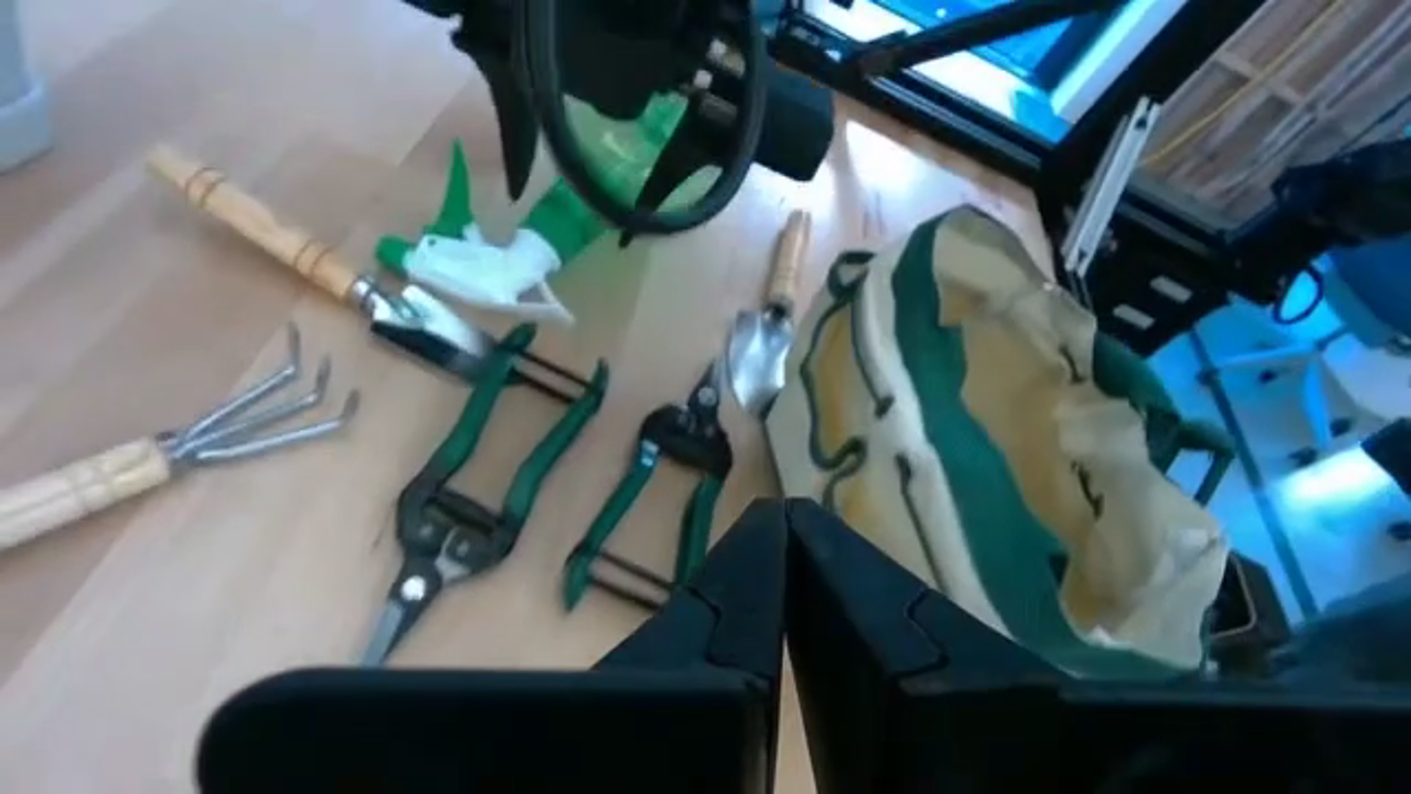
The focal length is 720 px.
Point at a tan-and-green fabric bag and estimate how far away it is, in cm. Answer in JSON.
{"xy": [953, 433], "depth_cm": 24.2}
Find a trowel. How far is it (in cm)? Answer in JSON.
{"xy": [761, 331], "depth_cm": 40.7}
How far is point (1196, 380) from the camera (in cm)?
239.0
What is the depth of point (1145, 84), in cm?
59.3
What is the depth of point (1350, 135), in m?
3.014
